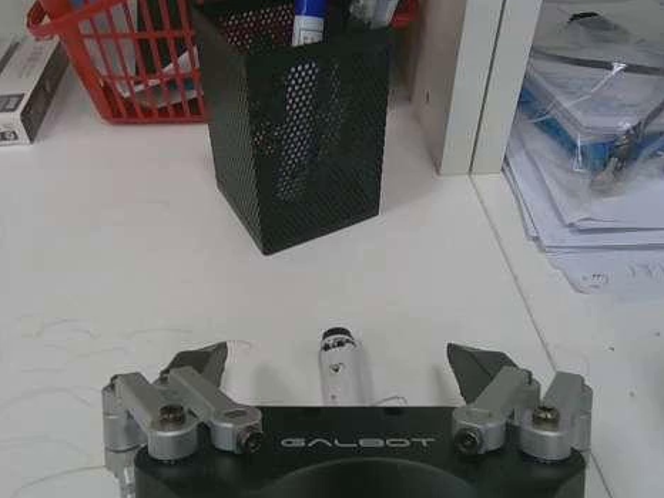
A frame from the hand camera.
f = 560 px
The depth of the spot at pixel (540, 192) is 31.5 cm.
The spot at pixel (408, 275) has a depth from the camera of 28.2 cm.
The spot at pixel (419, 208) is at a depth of 31.9 cm.
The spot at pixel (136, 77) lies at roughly 34.9 cm from the camera.
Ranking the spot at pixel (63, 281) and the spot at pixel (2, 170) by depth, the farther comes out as the spot at pixel (2, 170).
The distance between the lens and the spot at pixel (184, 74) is 35.1 cm.
